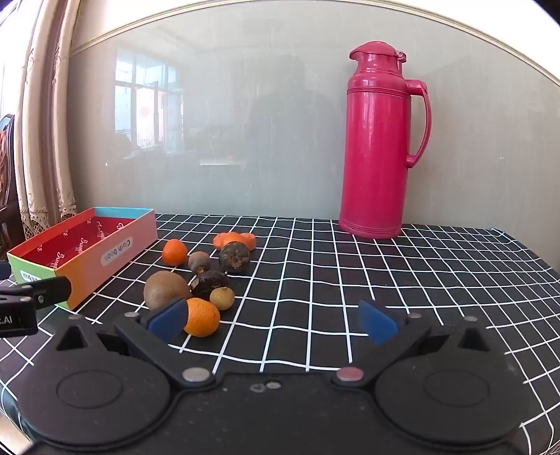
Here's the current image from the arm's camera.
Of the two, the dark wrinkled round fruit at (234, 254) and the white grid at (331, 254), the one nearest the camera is the dark wrinkled round fruit.
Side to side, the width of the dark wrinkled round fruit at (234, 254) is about 4.2 centimetres.
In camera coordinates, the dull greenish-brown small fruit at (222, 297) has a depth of 27.1 centimetres.
